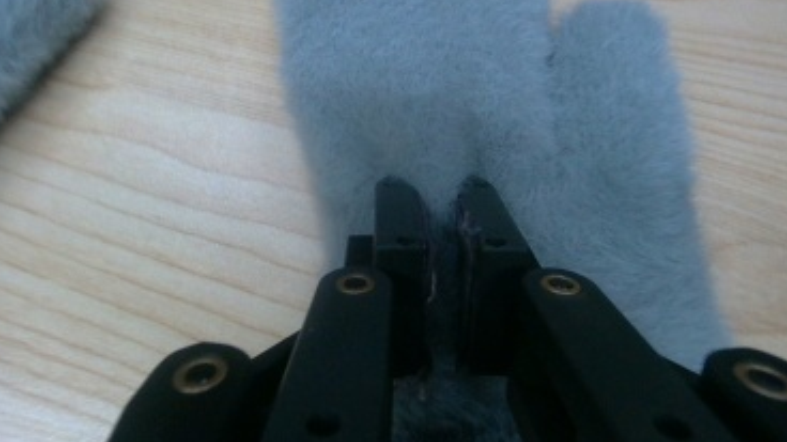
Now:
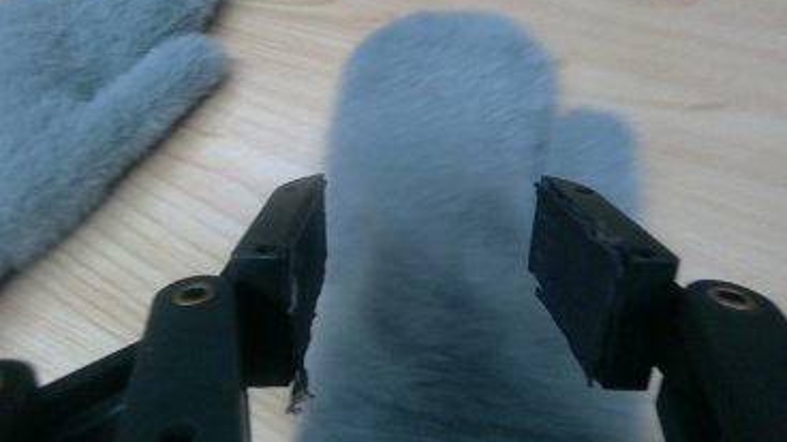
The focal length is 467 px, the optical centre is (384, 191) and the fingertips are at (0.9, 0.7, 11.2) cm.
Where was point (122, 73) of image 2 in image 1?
out of view
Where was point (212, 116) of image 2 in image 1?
[94, 61]
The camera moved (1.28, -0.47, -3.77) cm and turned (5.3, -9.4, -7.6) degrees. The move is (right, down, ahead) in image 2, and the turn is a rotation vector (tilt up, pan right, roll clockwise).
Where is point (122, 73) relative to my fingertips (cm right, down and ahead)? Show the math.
Same point in image 1: out of view, so can't triangulate
Estimated depth: about 19.0 cm
Right of the camera = (x - centre x) * depth / focal length = (122 - 384) * 19.0 / 467 = -10.7 cm
Down from the camera = (y - centre y) * depth / focal length = (73 - 191) * 19.0 / 467 = -4.8 cm
From the fingertips = (right, down, depth) - fingertips = (-10.7, -4.8, 19.0) - (0.9, 0.7, 11.2) = (-11.6, -5.5, 7.8) cm
If I closed now, would that point be between the fingertips? no
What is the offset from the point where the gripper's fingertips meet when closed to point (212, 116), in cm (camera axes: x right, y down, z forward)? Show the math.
Same point in image 1: (94, 61)
Lens distortion: small
With the camera's turn undone = (94, 61) rotated by (-5.3, 9.4, 7.6) degrees = (211, 86)
Disparity in y = 86 - 116 = -30 px
Pixels from centre = 86 - 191 = -105 px
Depth = (focal length * move down - pixels from centre * move ahead) / disparity = (467 * (-0.47) - (-105) * (-3.77)) / (-30) = (-219.49 - 395.85) / (-30) = -615.34 / (-30) = 20.5 cm
Right of the camera = (x - centre x) * depth / focal length = (212 - 384) * 20.5 / 467 = -7.6 cm
Down from the camera = (y - centre y) * depth / focal length = (116 - 191) * 20.5 / 467 = -3.3 cm
From the fingertips = (right, down, depth) - fingertips = (-7.6, -3.3, 20.5) - (0.9, 0.7, 11.2) = (-8.5, -4.0, 9.3) cm
If I closed now, would that point be between the fingertips? no
